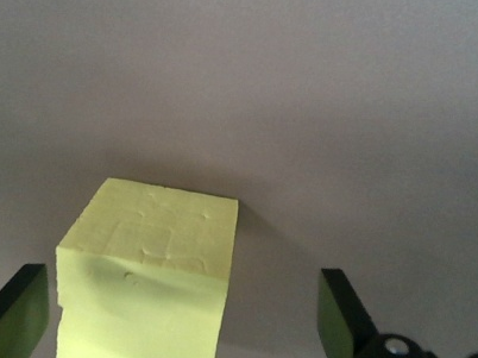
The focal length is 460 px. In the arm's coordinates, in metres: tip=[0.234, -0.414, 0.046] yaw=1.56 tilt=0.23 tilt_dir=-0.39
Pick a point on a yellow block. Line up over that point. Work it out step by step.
Yellow block: at (144, 257)
Going straight down, the gripper lands at: (184, 291)
Offset right in the picture ≈ -0.015 m
Offset up in the picture ≈ 0.010 m
Picture right, in the arm's axes = (cos(yaw), sin(yaw)) = (cos(1.56), sin(1.56)) = (0.011, 1.000)
Picture up, in the arm's axes = (-sin(yaw), cos(yaw)) = (-1.000, 0.011)
Move = offset right × picture right + offset up × picture up = -0.015 × (0.011, 1.000) + 0.010 × (-1.000, 0.011) = (-0.010, -0.015) m
Target = tip + move = (0.234, -0.414) + (-0.010, -0.015) = (0.224, -0.429) m
Distance to move = √((-0.010)² + (-0.015)²) = 0.018 m
Lined up already (within 0.02 m)? 0.018 < 0.02, so yes
